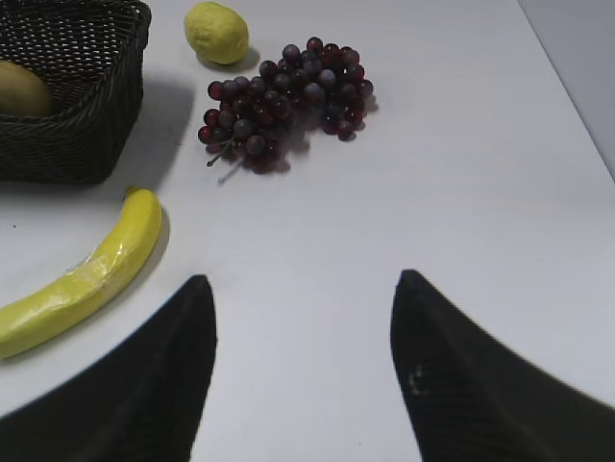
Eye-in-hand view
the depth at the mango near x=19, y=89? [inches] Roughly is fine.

Somewhere near 17 in.

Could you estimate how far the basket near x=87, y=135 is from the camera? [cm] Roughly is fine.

Around 38 cm.

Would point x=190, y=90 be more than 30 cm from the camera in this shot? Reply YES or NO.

YES

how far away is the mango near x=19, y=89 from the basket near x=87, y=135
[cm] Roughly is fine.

It's about 11 cm.

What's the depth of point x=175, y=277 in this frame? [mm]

Roughly 381 mm from the viewpoint.

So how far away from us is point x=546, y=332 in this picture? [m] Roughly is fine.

Around 0.33 m.

